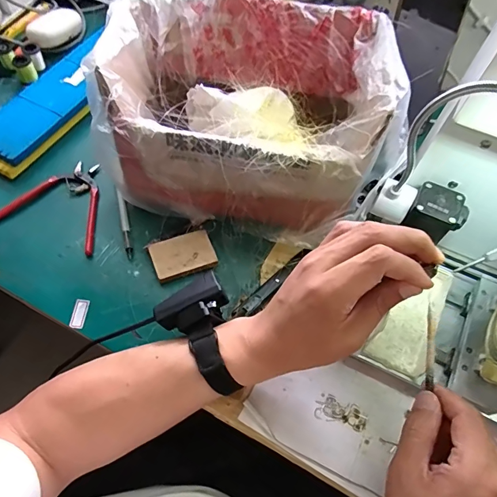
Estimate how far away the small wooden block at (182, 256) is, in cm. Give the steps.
Edge pixels: (153, 266), (213, 246)
Real size ≈ 7.4 cm
Apparent size = √((213 - 153)² + (266 - 246)²) = 63 px
Focal length ≈ 390 px
Distance from the camera = focal length · real size / apparent size = 390 · 7.4 / 63 = 45.8 cm
